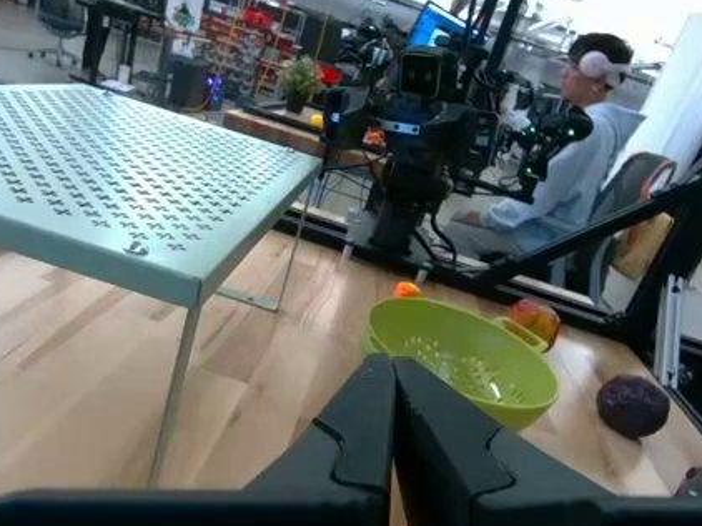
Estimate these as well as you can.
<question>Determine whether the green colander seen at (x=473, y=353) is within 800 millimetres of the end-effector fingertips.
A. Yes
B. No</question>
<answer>A</answer>
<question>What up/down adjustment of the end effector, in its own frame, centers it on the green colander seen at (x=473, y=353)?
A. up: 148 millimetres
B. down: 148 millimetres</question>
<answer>B</answer>
